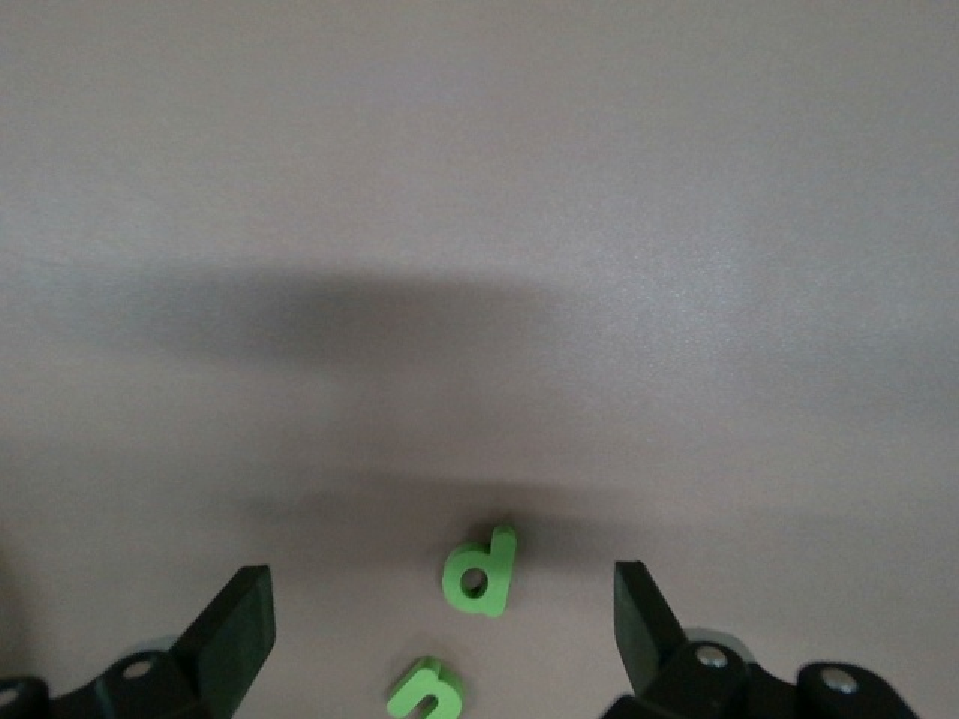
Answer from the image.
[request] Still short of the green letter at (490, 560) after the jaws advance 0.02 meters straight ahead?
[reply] yes
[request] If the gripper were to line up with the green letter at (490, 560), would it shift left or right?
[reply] right
